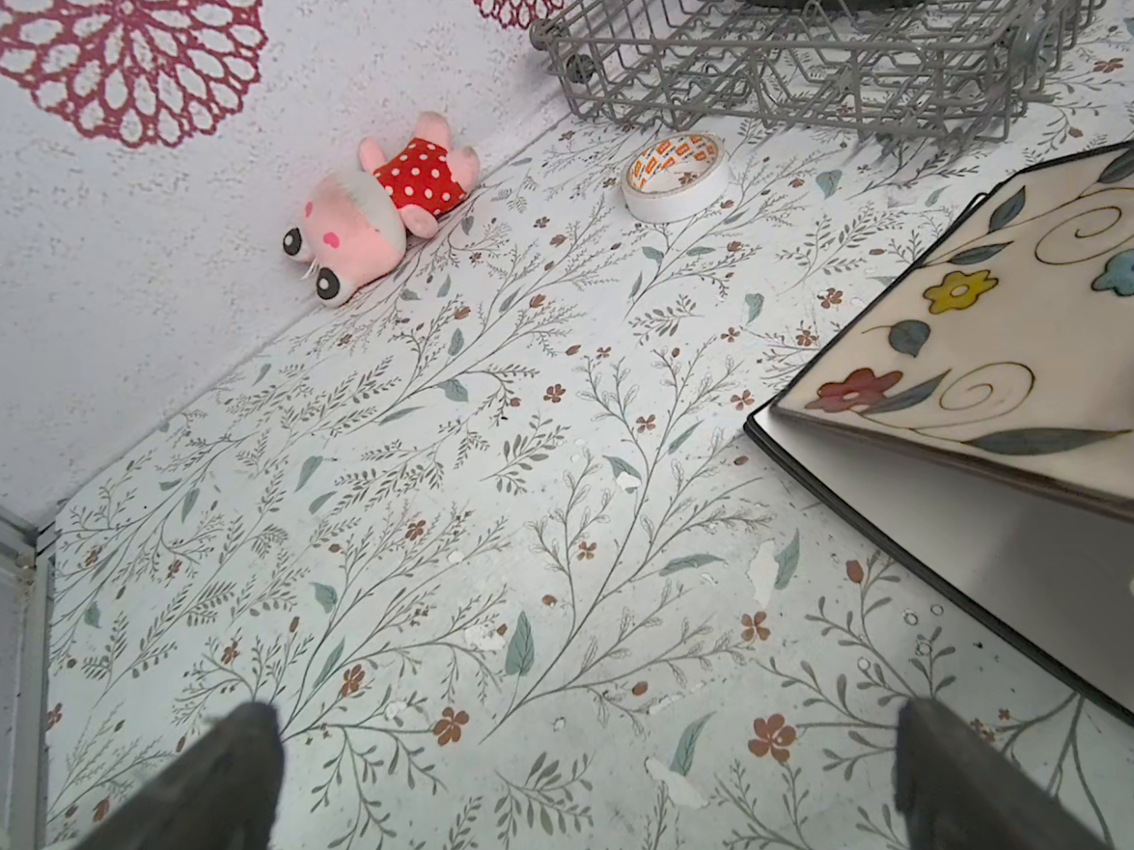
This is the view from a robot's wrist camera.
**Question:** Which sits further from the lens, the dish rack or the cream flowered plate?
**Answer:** The dish rack

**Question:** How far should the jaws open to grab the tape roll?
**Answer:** 9.0 cm

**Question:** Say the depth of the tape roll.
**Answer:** 56.2 cm

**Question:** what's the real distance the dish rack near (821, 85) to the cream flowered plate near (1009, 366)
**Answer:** 41.8 cm

